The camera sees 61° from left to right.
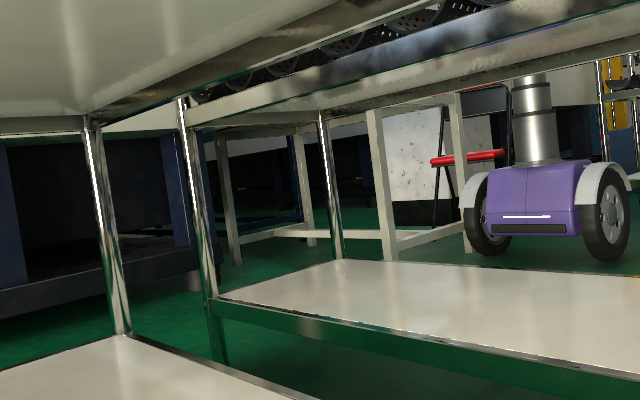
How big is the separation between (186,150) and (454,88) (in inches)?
25.04

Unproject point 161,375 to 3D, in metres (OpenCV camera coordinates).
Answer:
(-0.239, 0.265, 0.815)

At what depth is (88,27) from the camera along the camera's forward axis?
500mm

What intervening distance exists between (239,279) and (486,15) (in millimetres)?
2017

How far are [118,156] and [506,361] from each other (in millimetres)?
1988

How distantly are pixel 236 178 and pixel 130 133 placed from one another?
4.793 metres

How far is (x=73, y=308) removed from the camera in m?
2.347

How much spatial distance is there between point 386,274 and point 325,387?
0.983 feet

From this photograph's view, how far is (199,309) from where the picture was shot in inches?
80.03

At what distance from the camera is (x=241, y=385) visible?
73.6cm

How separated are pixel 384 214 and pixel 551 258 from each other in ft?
2.264

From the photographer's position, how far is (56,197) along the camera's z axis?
214.7 centimetres

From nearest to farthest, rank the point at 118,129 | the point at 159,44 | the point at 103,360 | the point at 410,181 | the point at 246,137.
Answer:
the point at 159,44 < the point at 103,360 < the point at 118,129 < the point at 246,137 < the point at 410,181

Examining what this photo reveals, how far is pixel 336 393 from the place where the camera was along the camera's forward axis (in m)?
1.141

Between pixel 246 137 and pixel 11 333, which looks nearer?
pixel 11 333

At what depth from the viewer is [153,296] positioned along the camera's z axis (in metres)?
2.380

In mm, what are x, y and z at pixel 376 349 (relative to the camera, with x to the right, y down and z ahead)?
(94, 249, 901)

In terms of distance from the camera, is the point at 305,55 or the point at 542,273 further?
the point at 542,273

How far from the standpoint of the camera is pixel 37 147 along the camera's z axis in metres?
2.107

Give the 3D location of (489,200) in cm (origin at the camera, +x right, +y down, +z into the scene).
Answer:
(67.3, 0.2, 214.5)

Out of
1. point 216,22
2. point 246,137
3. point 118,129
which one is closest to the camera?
point 216,22

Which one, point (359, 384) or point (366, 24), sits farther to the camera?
point (359, 384)

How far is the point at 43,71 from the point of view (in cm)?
65.0
